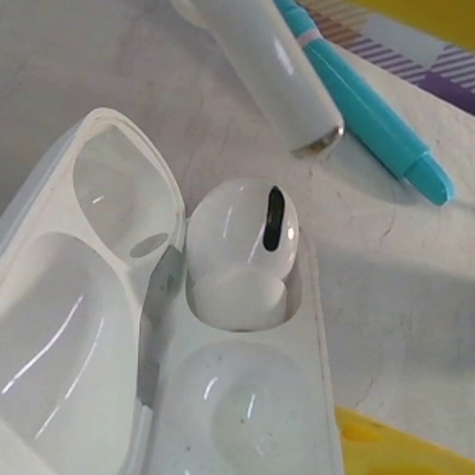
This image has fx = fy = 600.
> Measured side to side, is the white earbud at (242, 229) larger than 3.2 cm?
No.
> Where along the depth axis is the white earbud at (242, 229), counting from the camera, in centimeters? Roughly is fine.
I'd estimate 8 cm.
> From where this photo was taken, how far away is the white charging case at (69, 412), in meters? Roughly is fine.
0.06 m, roughly.
